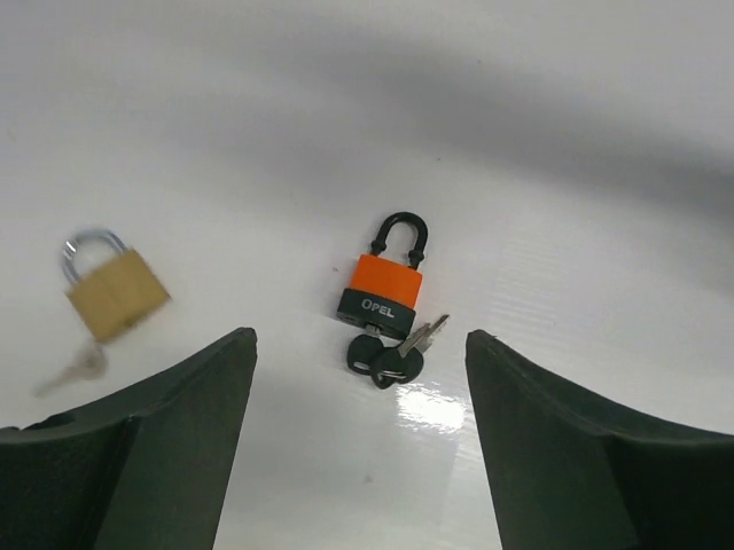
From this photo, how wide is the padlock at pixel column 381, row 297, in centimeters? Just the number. 4.0
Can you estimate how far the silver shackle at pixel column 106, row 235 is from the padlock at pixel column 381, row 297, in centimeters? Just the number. 18.8
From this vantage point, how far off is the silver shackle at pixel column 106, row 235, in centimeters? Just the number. 29.3
